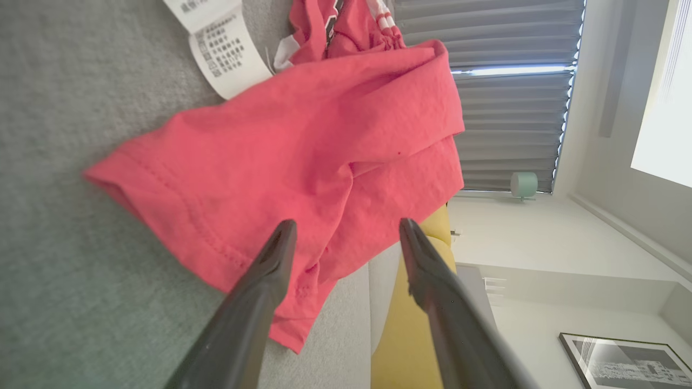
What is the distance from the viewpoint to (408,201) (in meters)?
0.196

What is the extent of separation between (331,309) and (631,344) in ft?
7.394

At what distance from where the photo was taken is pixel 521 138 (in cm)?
318.7

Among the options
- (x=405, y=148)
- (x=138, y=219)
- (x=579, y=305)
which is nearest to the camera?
(x=138, y=219)

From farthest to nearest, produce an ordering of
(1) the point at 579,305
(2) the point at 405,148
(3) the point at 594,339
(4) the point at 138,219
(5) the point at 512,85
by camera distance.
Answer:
(5) the point at 512,85 > (1) the point at 579,305 > (3) the point at 594,339 > (2) the point at 405,148 > (4) the point at 138,219

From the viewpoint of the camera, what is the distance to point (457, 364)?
6.1 cm

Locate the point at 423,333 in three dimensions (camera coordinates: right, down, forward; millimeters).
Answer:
(286, 472, 972)

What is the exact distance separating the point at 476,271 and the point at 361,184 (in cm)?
198.6

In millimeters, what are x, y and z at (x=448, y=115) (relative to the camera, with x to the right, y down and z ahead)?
(71, -63, 183)

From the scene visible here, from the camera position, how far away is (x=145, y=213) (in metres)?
0.074

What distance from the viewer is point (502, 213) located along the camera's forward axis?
278.1 cm

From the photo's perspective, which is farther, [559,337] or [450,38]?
[450,38]

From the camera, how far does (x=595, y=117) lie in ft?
9.236

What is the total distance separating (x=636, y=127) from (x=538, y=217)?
3.805 feet

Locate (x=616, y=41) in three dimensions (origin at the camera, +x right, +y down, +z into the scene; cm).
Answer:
(272.2, -165.9, 247.6)

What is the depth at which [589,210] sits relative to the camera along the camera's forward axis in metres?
2.737

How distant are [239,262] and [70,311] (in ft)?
0.163

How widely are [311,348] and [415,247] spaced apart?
0.528 feet

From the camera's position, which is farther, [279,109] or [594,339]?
[594,339]

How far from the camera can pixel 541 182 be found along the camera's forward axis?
3304 mm

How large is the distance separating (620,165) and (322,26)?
3582mm

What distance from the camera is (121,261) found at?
3.19 inches

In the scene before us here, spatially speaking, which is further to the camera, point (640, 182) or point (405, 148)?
point (640, 182)
